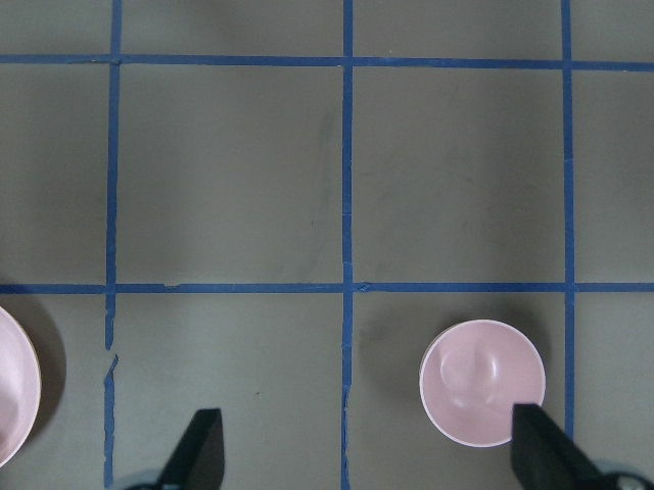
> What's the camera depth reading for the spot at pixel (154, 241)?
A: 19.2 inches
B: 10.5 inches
A
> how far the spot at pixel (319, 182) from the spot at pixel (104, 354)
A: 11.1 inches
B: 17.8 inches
A
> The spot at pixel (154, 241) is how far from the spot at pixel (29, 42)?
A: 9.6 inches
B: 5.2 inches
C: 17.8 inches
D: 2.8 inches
A
